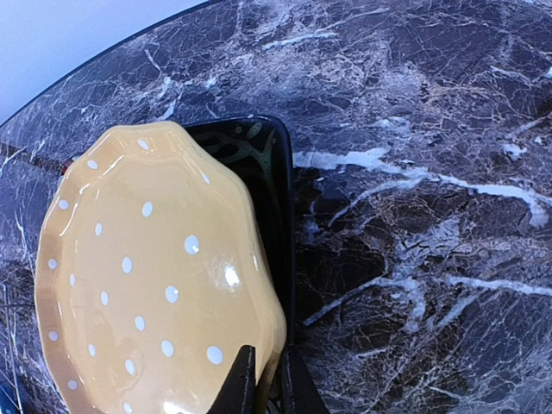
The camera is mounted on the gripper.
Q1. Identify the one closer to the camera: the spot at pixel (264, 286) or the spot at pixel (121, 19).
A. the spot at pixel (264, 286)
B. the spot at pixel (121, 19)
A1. A

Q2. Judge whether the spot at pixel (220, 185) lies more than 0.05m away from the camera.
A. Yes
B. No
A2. A

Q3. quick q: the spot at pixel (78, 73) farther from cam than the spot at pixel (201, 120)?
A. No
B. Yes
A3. B

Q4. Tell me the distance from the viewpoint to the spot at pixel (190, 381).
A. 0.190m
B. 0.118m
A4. B

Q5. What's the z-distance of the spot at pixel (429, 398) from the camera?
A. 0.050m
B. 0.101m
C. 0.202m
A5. B

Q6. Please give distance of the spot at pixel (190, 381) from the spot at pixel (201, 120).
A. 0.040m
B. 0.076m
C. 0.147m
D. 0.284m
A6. C

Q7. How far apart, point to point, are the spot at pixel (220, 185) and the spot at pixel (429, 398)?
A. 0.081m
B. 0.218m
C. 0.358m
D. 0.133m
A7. D

